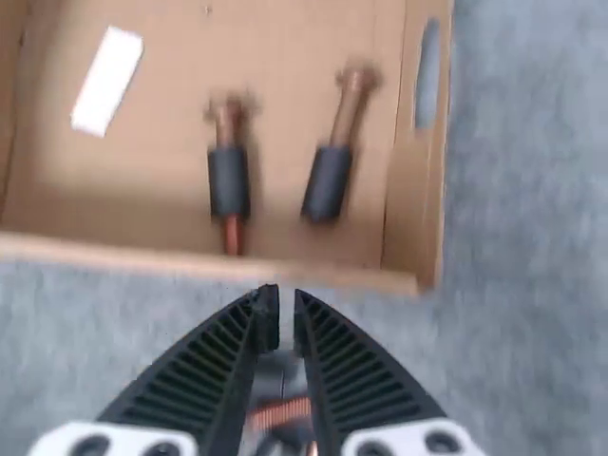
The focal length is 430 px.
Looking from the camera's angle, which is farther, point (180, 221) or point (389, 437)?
point (180, 221)

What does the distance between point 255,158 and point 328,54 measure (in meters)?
0.06

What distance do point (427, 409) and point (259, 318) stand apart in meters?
0.05

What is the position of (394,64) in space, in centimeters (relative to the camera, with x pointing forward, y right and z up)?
(21.5, 4.1, 8.2)

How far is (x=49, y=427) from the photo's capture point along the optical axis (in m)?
0.20

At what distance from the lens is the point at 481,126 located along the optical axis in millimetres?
214

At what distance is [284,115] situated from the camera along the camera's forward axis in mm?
210

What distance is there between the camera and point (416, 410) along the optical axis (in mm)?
86

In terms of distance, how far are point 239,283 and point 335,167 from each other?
0.07 metres

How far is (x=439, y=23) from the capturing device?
16.3 centimetres

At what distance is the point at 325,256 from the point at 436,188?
0.07 metres

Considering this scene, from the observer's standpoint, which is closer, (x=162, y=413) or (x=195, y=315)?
(x=162, y=413)

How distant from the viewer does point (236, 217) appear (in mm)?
192

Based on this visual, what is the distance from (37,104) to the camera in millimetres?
206

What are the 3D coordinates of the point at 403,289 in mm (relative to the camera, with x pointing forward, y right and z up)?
(136, 29, -19)

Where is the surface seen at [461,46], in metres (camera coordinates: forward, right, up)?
(0.219, 0.075, 0.093)

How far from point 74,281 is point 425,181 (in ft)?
0.54

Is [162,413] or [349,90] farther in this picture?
[349,90]

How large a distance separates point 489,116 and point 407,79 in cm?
4.8

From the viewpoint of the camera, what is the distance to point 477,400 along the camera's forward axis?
20.0cm

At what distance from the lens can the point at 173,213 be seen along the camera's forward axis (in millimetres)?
204
